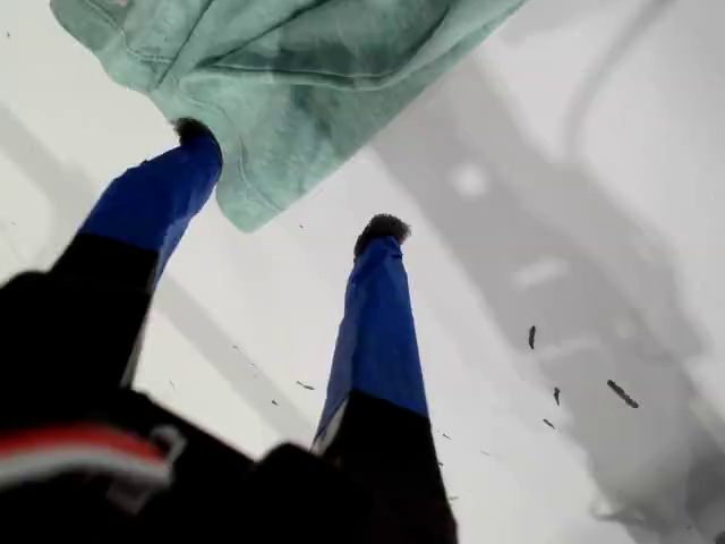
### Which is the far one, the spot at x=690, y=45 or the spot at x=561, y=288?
The spot at x=561, y=288

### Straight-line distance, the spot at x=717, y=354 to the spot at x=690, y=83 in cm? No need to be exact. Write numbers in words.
Nine centimetres

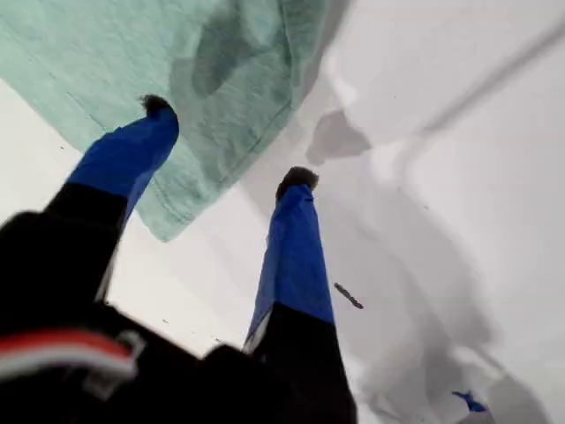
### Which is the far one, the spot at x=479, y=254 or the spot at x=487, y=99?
The spot at x=479, y=254

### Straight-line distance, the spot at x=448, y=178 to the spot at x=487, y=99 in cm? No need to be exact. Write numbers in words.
Three centimetres

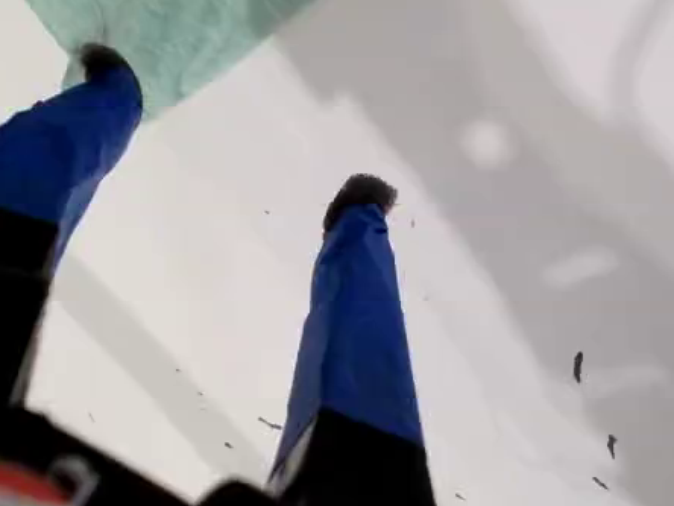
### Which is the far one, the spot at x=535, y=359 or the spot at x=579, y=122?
The spot at x=535, y=359

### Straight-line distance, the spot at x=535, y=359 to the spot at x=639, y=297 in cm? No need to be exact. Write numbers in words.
Four centimetres

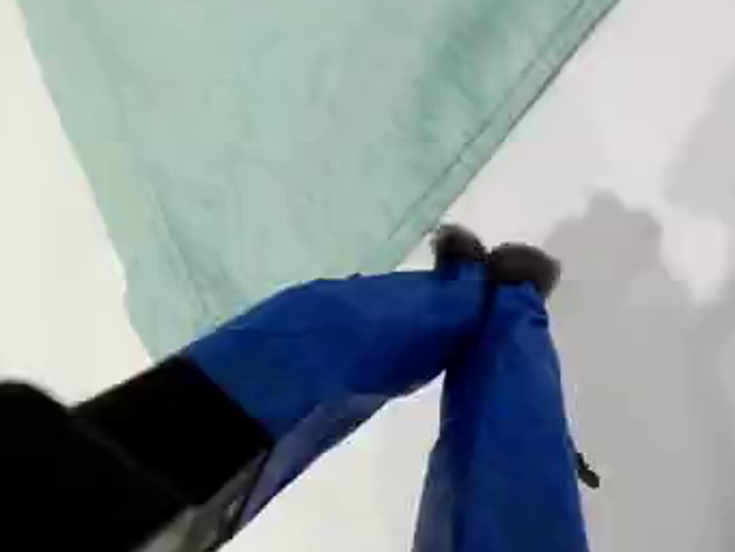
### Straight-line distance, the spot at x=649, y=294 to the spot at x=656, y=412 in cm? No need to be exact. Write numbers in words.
Two centimetres

